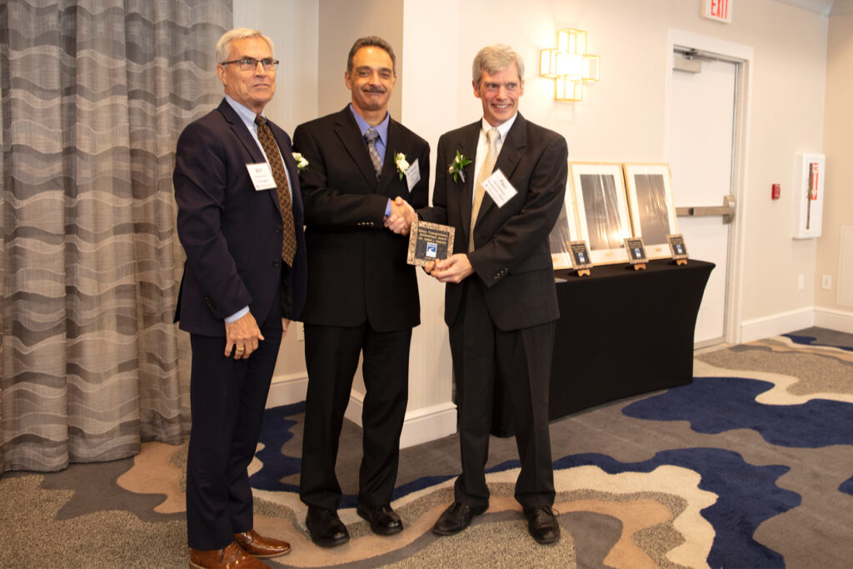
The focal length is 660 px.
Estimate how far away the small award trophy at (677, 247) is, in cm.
435.9
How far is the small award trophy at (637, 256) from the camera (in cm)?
410.5
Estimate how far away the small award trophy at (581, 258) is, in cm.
384.4
